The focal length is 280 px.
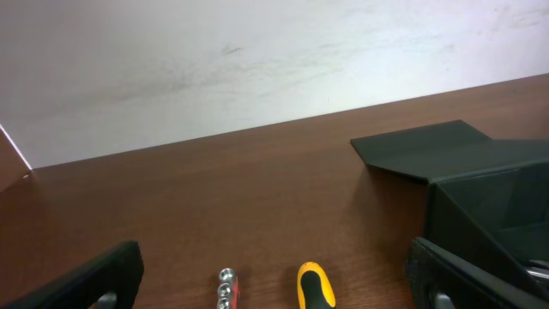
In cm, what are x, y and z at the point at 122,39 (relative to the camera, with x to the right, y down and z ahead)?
(-29.2, -22.1, 52.6)

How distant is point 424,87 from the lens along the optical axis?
2.041 feet

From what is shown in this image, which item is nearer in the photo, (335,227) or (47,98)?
(335,227)

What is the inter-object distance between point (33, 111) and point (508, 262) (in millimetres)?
781

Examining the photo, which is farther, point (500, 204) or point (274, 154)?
point (274, 154)

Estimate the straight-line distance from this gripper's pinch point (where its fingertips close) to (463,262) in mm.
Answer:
56

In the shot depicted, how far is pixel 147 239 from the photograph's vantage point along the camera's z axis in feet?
1.198

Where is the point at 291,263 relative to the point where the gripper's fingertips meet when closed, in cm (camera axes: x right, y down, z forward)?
(1.8, 8.2, 20.3)

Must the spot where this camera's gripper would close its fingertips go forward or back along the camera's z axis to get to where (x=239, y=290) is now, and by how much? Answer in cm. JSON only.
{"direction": "forward", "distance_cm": 18.3}

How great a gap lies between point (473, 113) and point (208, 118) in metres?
0.530

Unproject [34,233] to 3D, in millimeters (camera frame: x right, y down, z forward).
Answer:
(-365, 118, 417)

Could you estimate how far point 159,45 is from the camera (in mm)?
536

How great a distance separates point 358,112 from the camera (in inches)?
24.01

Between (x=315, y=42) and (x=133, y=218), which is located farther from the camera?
(x=315, y=42)

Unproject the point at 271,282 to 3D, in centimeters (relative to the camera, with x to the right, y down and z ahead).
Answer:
(-0.4, 12.9, 28.1)

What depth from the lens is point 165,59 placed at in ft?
1.802

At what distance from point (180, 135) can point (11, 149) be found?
0.359 m

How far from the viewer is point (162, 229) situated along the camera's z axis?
1.238ft

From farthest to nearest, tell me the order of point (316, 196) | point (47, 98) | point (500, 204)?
point (47, 98) > point (316, 196) > point (500, 204)

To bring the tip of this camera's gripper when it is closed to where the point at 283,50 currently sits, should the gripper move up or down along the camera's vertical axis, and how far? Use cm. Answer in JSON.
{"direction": "up", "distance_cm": 24.5}

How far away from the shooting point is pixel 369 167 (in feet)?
1.400

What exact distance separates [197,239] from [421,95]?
0.567m

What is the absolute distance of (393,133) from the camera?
50.3cm

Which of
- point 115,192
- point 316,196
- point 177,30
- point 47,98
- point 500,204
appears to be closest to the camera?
point 500,204

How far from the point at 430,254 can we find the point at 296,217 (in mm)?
282

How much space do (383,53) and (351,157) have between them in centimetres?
26.7

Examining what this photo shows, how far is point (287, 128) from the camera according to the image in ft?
1.974
